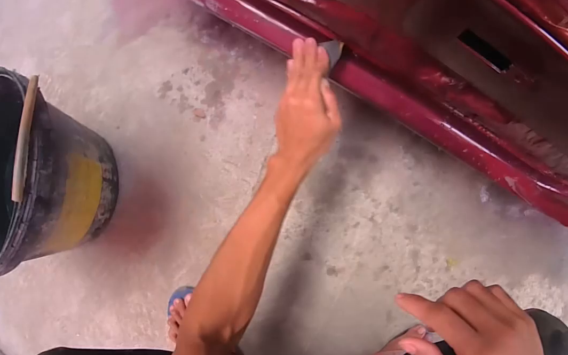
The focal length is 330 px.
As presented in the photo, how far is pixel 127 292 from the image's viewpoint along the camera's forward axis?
616mm

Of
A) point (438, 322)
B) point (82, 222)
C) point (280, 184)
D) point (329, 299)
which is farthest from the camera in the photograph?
point (329, 299)

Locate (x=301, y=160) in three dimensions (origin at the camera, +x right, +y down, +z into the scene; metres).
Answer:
(0.023, -0.023, 0.434)

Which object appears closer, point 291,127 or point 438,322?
point 438,322

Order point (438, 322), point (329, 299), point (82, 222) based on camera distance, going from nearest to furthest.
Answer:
point (438, 322), point (82, 222), point (329, 299)

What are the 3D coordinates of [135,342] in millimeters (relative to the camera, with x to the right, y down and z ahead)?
(-339, 349, 606)

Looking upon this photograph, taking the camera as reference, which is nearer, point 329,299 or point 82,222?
point 82,222

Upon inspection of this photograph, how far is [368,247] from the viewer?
628 mm

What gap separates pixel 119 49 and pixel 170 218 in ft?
1.412

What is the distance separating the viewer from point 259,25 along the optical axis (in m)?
0.455

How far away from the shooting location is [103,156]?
1.912 ft

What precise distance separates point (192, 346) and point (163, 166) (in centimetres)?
42.2

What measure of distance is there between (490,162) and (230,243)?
0.390 meters

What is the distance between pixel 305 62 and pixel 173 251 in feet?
1.430

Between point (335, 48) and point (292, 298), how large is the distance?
47.0 centimetres

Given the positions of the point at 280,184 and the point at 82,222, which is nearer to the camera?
the point at 280,184

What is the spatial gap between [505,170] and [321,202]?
35.1 cm

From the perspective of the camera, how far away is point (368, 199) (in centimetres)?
64.7

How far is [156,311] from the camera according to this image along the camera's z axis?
0.610m

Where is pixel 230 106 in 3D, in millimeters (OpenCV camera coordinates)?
(-111, -146, 662)

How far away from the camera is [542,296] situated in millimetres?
623

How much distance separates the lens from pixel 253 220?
0.409 metres

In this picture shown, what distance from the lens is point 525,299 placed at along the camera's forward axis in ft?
2.058
